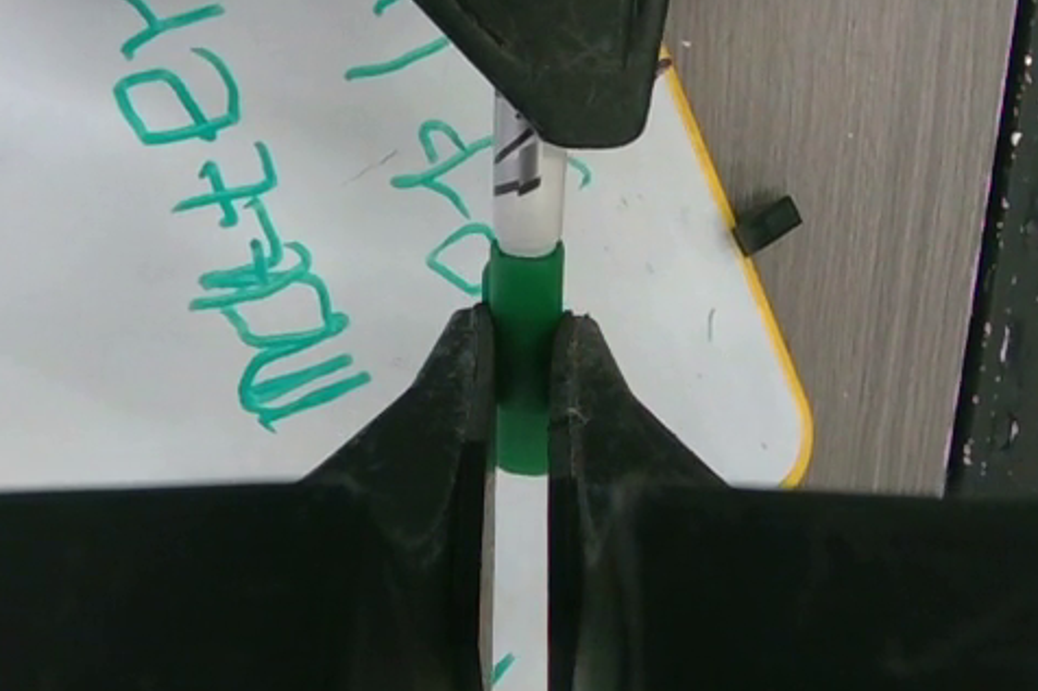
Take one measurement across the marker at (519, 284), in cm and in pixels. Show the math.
True size ≈ 1.1 cm
Edge pixels: (484, 283), (561, 286)
Size in pixels = √((561 − 484)² + (286 − 283)²) = 77 px
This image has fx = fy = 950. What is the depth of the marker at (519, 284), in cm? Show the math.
Distance from the camera = focal length × true size / size in pixels = 950 × 1.1 / 77 = 13.6 cm
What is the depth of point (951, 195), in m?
0.391
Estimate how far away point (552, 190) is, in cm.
12.8
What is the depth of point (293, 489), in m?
0.033
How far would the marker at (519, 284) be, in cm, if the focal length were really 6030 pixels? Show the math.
Distance from the camera = focal length × true size / size in pixels = 6030 × 1.1 / 77 = 86.1 cm
